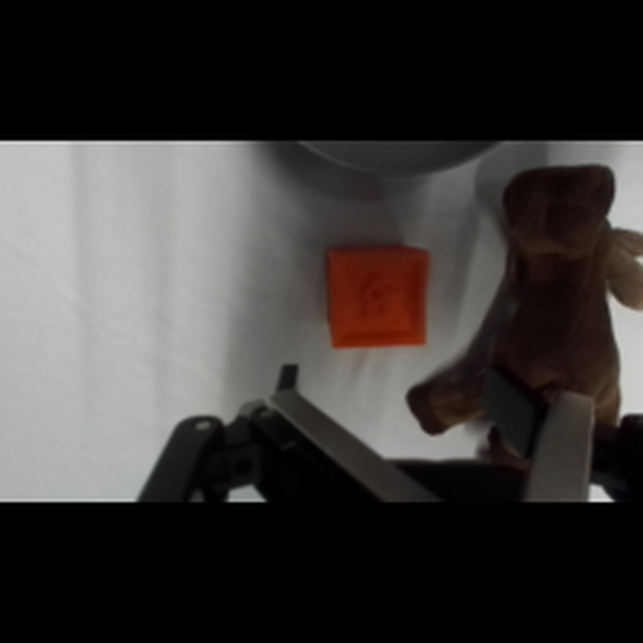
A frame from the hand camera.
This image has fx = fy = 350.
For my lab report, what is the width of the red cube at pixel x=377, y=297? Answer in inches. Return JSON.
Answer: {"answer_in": 2.2}
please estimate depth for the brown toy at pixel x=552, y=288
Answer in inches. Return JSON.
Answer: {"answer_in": 8.1}
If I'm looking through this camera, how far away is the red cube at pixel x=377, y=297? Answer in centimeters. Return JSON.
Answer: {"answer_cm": 19.5}
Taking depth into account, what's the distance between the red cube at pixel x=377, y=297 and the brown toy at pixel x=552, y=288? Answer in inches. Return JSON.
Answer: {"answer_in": 4.1}
